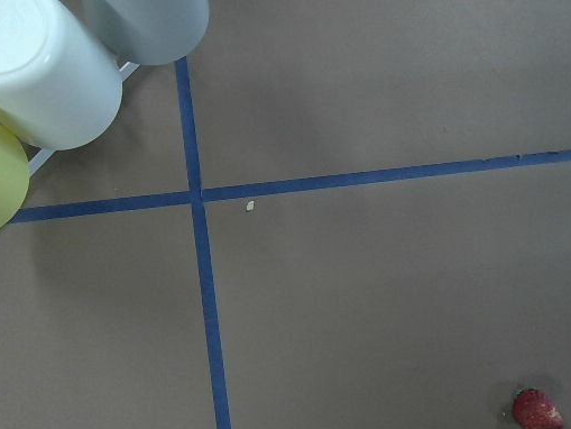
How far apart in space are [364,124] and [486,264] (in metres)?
0.149

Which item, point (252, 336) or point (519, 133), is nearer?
point (252, 336)

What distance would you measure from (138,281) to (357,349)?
0.168 metres

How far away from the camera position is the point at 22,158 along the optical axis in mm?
308

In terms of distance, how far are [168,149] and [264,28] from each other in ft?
0.411

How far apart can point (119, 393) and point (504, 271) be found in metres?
0.304

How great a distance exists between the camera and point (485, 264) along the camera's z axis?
40.7 cm

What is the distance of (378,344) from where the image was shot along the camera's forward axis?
1.272ft

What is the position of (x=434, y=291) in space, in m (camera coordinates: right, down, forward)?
(0.116, 0.060, 0.399)

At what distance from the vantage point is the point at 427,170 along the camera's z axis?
0.417 m

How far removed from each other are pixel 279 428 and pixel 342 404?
4.9 cm

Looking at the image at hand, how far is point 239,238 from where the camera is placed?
39.3 cm

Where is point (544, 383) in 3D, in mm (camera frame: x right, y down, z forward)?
(203, 132, 393)

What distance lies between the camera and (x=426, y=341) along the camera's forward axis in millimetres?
391

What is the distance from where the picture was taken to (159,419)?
1.194 feet

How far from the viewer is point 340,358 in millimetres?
383

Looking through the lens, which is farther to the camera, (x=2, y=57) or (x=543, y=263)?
(x=543, y=263)

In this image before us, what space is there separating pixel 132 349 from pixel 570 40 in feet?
1.452

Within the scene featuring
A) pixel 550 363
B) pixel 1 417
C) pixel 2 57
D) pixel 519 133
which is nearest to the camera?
pixel 2 57

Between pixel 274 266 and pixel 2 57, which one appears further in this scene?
pixel 274 266

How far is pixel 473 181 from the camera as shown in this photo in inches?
16.49

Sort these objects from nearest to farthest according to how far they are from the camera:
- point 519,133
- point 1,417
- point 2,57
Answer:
point 2,57 → point 1,417 → point 519,133

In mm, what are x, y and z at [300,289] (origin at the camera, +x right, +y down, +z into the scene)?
(11, 56, 390)
